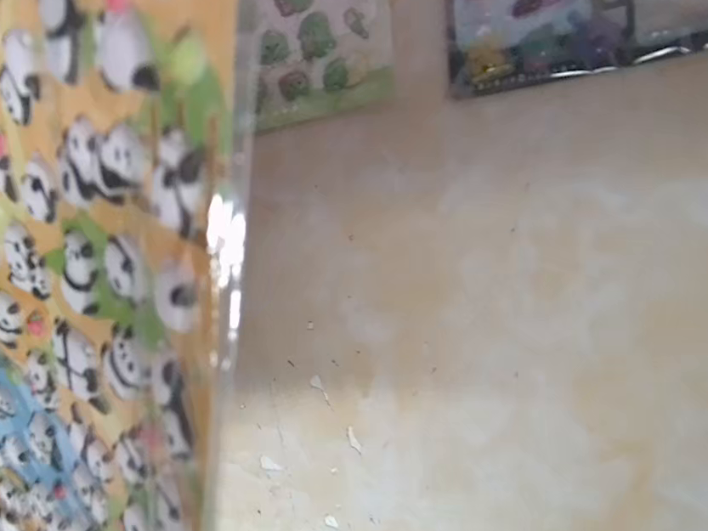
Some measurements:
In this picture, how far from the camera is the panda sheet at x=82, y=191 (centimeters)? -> 8.0cm
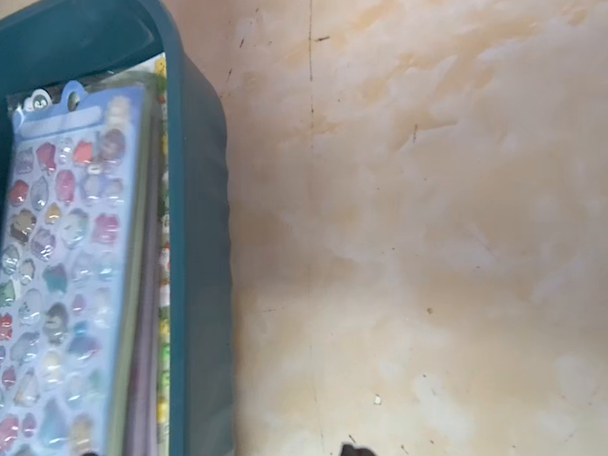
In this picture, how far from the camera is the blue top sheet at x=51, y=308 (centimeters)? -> 18.9cm
